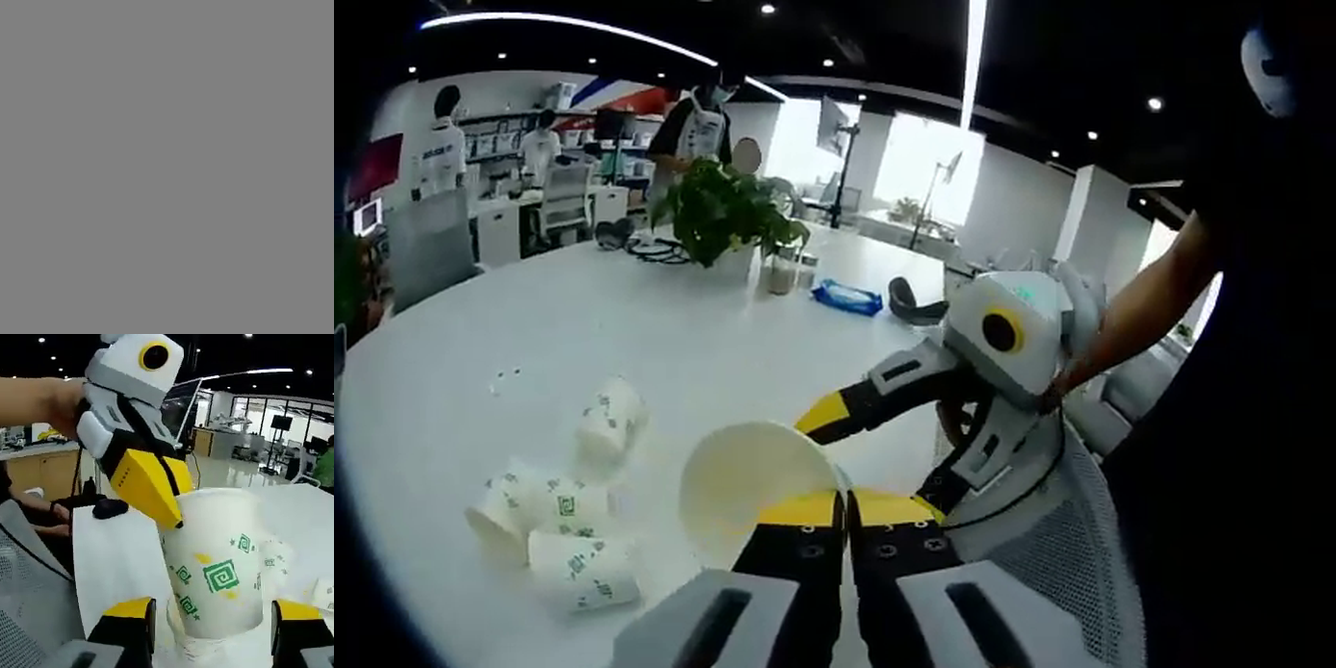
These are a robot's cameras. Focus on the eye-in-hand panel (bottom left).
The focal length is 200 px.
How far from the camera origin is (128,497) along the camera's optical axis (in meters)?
0.115

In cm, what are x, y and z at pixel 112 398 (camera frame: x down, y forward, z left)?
(-8.0, 14.3, 4.7)

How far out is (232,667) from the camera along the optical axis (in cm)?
17.5

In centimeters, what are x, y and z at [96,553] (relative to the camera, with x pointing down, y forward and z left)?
(10.1, 38.1, 14.4)

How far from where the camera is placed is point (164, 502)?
0.104 meters

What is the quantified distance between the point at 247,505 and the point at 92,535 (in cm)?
40.2

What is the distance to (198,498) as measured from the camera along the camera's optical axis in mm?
103

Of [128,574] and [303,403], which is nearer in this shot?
[128,574]

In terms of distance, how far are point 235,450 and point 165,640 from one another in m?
5.236

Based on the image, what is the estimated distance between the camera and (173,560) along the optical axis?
110mm

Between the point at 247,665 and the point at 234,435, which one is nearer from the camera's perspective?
the point at 247,665

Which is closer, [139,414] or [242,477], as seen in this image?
[139,414]

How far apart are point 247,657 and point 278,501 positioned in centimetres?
64.2

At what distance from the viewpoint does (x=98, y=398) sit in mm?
131

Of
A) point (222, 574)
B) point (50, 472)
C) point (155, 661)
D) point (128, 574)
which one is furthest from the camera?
point (50, 472)

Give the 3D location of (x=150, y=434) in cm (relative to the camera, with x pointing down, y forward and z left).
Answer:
(-5.0, 14.9, 1.4)

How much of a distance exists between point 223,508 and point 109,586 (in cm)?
27.5

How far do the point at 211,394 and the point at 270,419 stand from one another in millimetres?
1866

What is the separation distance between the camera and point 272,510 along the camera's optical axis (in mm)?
604

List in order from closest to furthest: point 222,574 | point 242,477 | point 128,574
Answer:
point 222,574 → point 128,574 → point 242,477

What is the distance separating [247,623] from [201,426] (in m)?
5.635

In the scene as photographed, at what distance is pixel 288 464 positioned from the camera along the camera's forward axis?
3.909m

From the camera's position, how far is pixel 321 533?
46.7 cm
